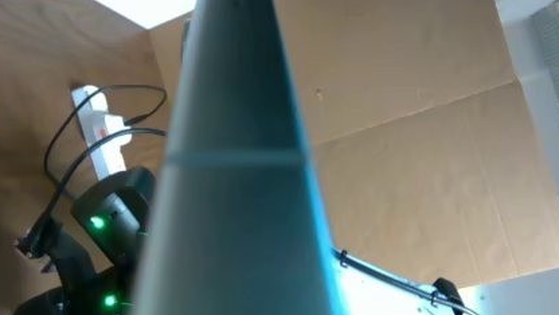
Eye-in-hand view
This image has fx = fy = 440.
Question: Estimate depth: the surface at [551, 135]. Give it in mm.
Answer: It's 3085 mm away.

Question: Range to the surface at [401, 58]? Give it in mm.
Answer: Around 976 mm.

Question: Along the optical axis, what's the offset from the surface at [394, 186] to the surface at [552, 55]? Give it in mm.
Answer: I'd say 1968 mm.

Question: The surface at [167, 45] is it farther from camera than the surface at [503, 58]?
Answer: yes

